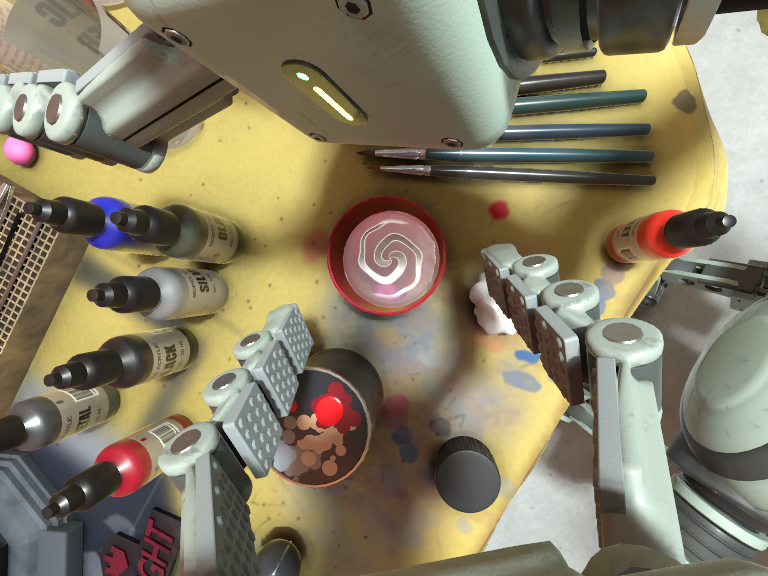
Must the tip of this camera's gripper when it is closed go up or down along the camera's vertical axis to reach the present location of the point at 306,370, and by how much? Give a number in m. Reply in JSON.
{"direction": "down", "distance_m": 0.032}

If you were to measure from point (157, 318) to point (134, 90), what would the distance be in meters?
0.148

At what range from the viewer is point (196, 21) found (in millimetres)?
50

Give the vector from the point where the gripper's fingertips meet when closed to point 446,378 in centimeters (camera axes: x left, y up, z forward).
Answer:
(-3.6, -4.8, 8.3)

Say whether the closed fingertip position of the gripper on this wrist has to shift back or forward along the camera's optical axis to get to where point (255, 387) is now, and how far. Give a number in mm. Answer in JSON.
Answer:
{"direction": "back", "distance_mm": 38}

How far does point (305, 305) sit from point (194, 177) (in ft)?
0.391

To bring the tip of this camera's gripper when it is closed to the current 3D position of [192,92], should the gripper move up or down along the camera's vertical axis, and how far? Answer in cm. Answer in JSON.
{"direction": "up", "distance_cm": 5.4}

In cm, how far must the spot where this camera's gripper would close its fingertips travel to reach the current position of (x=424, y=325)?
8.8

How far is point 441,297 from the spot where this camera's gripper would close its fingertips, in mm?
89

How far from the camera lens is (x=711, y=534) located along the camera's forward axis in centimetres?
38.5

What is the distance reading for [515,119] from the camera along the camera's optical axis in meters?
0.226

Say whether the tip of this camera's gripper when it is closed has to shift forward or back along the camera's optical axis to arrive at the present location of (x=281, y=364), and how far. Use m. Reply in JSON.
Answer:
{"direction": "back", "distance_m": 0.018}

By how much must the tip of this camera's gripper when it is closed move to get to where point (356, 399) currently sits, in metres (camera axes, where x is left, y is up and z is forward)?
(0.018, -0.046, 0.031)

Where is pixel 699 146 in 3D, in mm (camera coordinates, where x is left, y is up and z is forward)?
(-188, 84, 215)

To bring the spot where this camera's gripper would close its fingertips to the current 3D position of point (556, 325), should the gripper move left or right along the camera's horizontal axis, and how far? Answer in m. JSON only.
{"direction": "right", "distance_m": 0.040}

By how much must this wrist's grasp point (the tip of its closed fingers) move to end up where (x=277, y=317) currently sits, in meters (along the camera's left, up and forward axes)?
(0.048, -0.002, 0.000)

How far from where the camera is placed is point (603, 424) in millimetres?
64

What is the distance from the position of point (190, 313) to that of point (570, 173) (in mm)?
243

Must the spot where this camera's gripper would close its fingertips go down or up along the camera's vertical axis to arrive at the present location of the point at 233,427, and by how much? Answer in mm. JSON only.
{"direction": "down", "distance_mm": 27}

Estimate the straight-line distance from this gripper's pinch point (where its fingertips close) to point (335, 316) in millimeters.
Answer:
98
